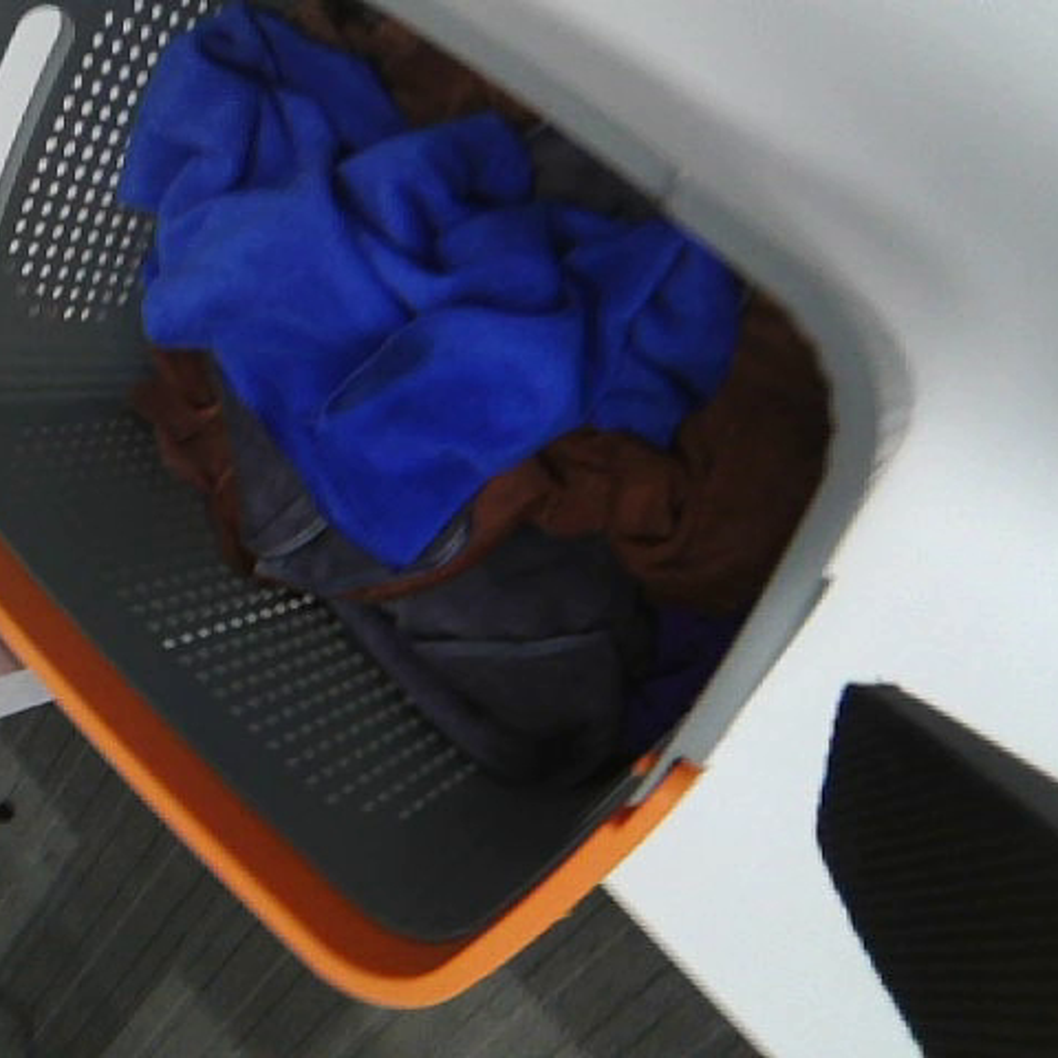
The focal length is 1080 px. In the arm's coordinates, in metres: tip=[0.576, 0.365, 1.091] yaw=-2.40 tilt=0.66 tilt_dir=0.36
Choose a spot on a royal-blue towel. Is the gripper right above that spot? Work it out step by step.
Royal-blue towel: at (422, 309)
Going straight down, the gripper lands at: (789, 549)
Offset right in the picture ≈ -0.158 m
Offset up in the picture ≈ 0.058 m
Picture right, in the arm's axes = (cos(yaw), sin(yaw)) = (cos(-2.40), sin(-2.40)) = (-0.737, -0.675)
Picture up, in the arm's axes = (-sin(yaw), cos(yaw)) = (0.675, -0.737)
Move = offset right × picture right + offset up × picture up = -0.158 × (-0.737, -0.675) + 0.058 × (0.675, -0.737) = (0.156, 0.064) m
Target = tip + move = (0.576, 0.365) + (0.156, 0.064) = (0.732, 0.429) m
Distance to move = √(0.156² + 0.064²) = 0.169 m
Lined up (within 0.02 m)? 0.169 ≥ 0.02, so no
